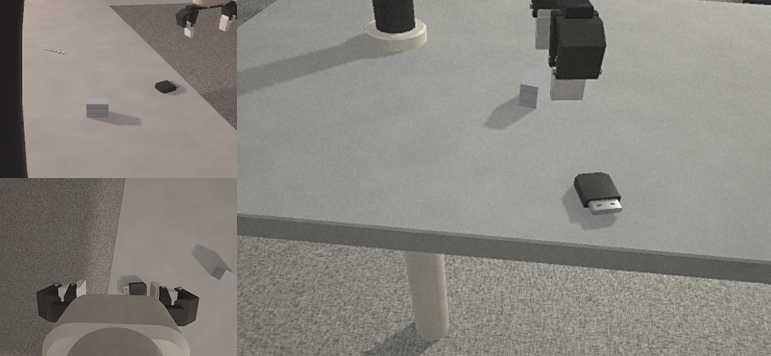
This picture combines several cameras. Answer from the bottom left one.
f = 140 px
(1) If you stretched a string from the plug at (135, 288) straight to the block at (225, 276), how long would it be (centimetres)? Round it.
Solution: 17 cm.
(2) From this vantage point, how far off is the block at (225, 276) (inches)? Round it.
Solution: 10 in.
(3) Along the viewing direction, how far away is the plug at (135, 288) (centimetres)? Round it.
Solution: 29 cm.
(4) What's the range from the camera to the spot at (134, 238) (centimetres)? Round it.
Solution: 28 cm.
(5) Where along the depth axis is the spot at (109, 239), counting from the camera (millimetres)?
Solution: 1106 mm.
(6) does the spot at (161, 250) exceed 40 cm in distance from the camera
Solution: No.
